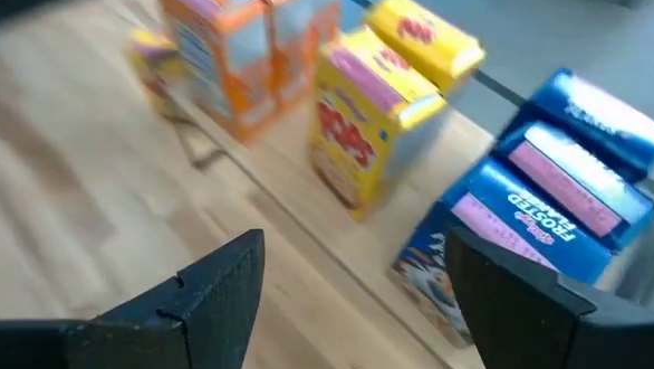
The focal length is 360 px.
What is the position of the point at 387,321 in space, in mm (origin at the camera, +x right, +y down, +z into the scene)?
(67, 151, 401)

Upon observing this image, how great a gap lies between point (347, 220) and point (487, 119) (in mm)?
1632

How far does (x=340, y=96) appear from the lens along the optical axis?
22.3 cm

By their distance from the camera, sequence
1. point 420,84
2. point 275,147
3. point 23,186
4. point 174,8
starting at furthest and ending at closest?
point 23,186 → point 275,147 → point 174,8 → point 420,84

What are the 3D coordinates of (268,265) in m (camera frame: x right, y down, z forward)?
(-0.069, 0.094, 0.423)

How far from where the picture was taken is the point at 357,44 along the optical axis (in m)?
0.216

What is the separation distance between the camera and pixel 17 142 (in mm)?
480

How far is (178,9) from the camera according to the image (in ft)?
0.800

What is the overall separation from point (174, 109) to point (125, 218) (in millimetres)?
157

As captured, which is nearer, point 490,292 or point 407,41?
point 490,292

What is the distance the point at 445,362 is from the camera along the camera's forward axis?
0.250 meters

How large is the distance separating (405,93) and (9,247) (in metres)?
0.476

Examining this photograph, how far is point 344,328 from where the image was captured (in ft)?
1.295

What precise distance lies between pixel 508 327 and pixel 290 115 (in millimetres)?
297

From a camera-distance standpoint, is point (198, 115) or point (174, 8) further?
point (198, 115)

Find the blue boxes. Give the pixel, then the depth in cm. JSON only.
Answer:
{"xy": [549, 210], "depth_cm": 17.4}

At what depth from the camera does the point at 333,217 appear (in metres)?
0.296

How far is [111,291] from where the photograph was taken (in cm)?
39.5
